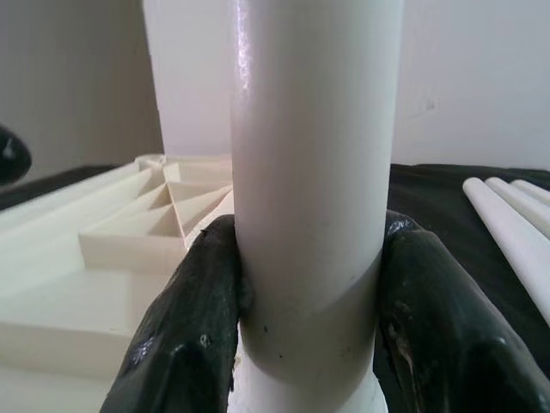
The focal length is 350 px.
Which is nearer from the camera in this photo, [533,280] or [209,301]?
[209,301]

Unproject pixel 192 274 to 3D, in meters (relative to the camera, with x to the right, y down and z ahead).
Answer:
(-0.016, 0.014, 0.066)

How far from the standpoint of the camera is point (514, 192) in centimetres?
36.9

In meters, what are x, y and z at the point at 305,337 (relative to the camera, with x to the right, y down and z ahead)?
(0.006, 0.029, 0.074)

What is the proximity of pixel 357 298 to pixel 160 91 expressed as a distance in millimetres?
669

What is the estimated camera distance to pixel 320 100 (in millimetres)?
60

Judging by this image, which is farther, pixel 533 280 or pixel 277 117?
pixel 533 280

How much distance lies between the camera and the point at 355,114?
2.45 inches

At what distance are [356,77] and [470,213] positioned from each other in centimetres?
34.1

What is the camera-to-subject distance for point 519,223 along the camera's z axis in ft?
0.927

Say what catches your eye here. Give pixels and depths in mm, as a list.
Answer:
- leg [310, 172]: 63 mm

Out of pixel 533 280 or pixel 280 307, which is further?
pixel 533 280

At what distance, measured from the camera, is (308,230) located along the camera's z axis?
0.218 ft

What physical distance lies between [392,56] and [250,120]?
0.094 ft

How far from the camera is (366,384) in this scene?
0.084 metres

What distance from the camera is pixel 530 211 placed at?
31.5 cm

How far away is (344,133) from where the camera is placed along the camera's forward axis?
2.45 inches
